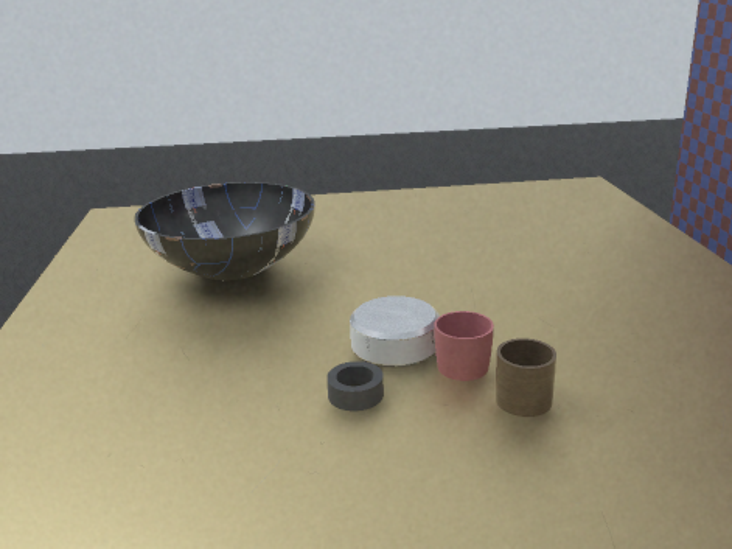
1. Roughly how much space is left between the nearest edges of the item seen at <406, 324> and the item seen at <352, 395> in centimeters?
2.2
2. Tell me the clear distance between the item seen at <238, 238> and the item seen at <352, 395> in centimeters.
20.4
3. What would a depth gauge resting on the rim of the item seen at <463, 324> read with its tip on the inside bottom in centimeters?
4.2
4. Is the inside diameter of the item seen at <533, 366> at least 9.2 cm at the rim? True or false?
False.
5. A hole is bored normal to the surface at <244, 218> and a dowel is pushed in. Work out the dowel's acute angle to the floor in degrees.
43
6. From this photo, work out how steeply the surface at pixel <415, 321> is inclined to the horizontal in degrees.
1
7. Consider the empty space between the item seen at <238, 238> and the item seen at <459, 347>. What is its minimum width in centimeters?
22.5
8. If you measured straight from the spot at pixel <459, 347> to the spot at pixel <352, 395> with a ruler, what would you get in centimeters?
10.2
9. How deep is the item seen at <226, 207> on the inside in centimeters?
7.3
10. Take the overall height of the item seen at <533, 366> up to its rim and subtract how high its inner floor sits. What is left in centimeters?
3.8
